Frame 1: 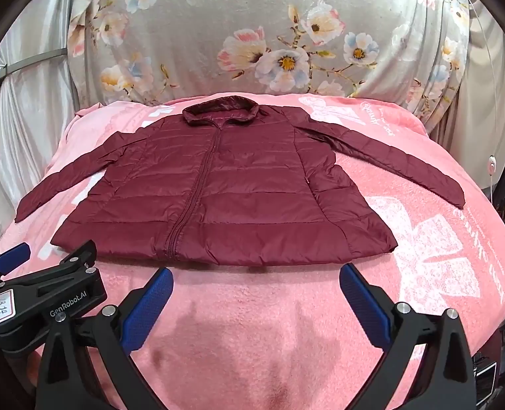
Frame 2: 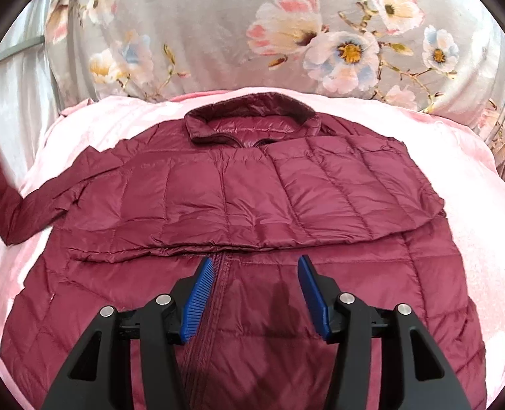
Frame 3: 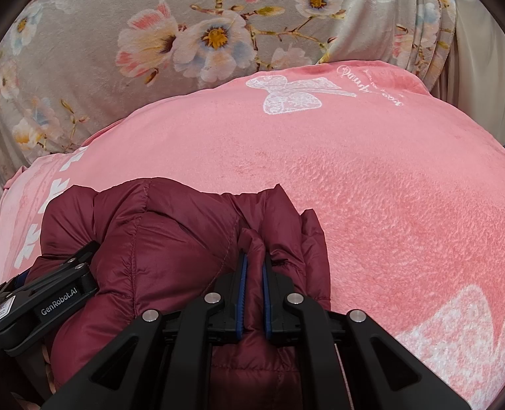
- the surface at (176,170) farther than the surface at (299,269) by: 139 mm.
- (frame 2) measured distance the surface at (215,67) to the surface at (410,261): 566 mm.
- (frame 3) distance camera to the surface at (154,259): 95 mm.
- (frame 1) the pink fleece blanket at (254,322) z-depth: 176 mm.
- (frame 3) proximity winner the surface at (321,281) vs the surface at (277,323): The surface at (277,323).
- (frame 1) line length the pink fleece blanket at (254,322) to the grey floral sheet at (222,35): 790 mm.
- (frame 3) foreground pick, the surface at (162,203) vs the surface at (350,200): The surface at (162,203).
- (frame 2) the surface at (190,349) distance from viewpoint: 104 mm.
